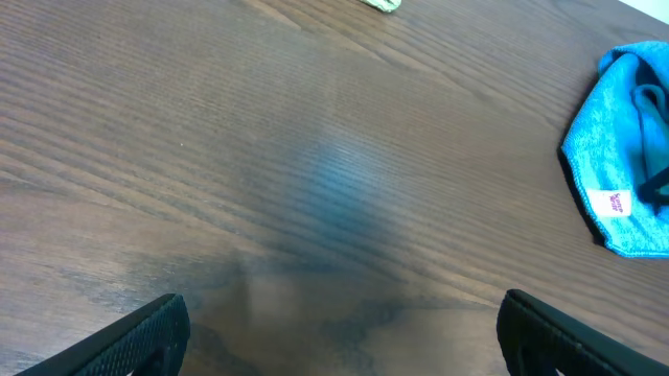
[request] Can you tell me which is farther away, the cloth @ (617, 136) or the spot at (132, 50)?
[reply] The cloth @ (617, 136)
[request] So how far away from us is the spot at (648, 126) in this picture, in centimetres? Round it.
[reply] 30 centimetres
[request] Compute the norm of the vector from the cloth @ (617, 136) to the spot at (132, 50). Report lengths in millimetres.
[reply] 383 millimetres
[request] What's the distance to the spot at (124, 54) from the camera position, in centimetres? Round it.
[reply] 21 centimetres
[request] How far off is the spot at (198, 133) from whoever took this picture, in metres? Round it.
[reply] 0.20 metres
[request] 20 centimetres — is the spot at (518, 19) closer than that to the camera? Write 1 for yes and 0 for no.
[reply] 0
